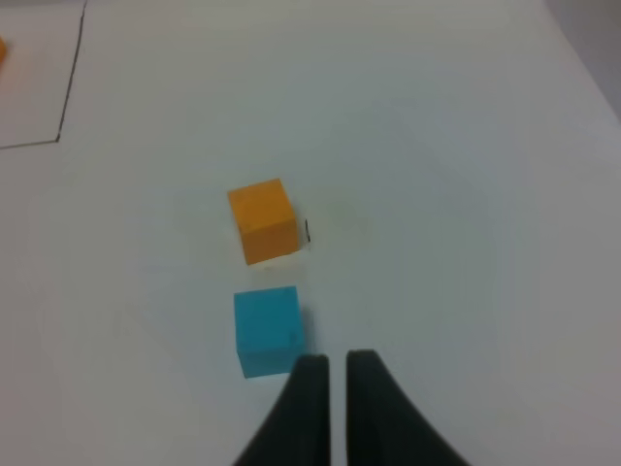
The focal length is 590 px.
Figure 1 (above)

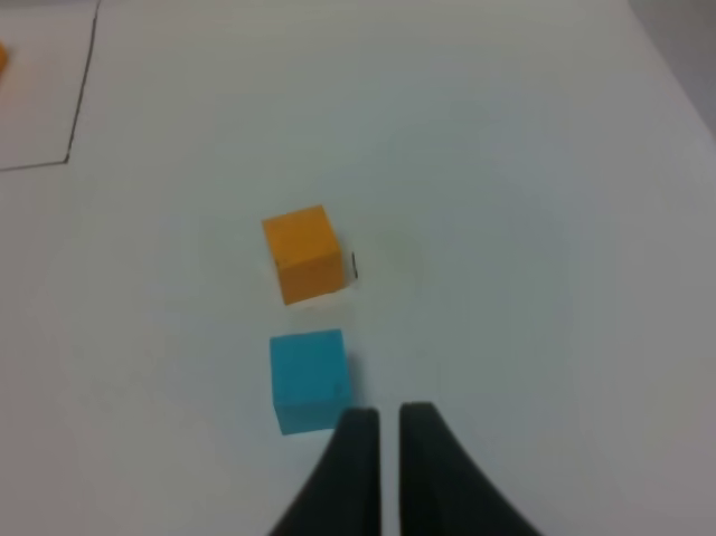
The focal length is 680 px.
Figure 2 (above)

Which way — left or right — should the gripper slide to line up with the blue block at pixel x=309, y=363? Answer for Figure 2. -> left
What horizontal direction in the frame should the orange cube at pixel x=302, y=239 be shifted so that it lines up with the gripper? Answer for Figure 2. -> right
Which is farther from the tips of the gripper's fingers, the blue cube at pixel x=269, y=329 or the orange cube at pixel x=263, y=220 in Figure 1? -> the orange cube
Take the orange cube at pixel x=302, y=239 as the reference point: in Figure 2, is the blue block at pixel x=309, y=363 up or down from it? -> down
